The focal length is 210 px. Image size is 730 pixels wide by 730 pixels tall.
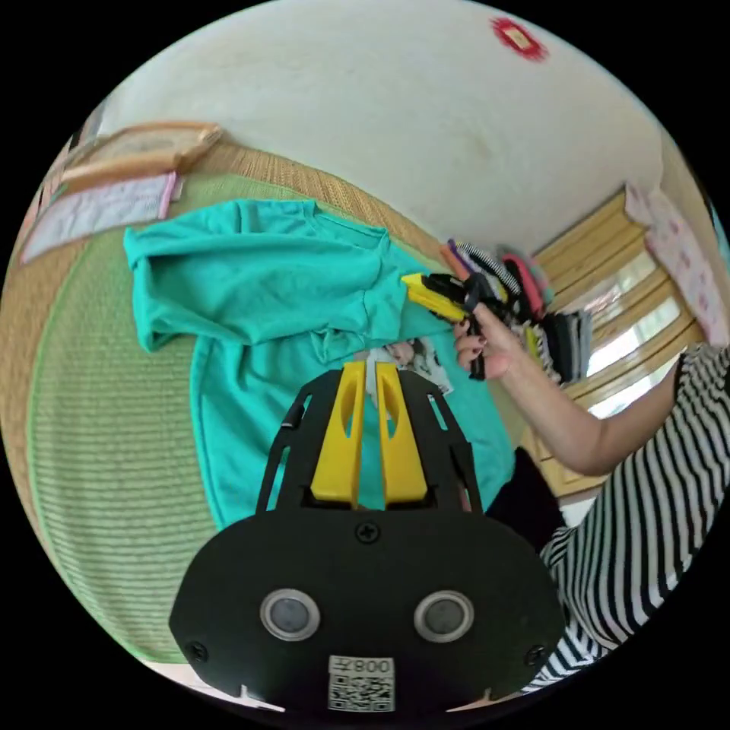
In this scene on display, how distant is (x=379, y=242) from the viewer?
56.6cm

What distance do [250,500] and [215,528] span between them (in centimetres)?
5.1

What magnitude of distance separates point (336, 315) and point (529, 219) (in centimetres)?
190.1

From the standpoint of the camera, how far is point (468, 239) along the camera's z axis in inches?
51.32

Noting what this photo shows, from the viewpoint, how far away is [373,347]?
39.2 centimetres

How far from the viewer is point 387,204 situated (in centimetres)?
92.0

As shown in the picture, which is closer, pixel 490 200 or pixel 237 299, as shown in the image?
pixel 237 299

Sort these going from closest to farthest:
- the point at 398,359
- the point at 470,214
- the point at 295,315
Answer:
the point at 295,315, the point at 398,359, the point at 470,214

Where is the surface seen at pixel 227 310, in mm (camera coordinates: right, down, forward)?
(-181, -78, 235)

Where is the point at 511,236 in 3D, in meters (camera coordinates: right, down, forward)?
(1.182, -1.113, 1.312)

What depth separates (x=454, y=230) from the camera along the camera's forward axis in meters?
1.209

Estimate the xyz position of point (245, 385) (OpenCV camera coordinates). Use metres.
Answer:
(-0.144, 0.017, 0.227)

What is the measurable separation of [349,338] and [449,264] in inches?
41.15

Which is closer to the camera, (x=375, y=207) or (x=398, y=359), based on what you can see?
(x=398, y=359)

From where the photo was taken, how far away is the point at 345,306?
0.365 metres

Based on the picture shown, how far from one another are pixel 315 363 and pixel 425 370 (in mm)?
273

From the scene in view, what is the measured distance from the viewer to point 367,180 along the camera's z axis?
0.757 meters

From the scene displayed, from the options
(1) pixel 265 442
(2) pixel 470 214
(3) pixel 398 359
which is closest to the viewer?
(1) pixel 265 442

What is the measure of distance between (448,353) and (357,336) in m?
0.326

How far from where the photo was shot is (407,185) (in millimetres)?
824

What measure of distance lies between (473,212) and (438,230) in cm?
27.6

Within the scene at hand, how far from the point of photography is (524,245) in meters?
1.438

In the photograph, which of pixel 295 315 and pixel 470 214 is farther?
pixel 470 214
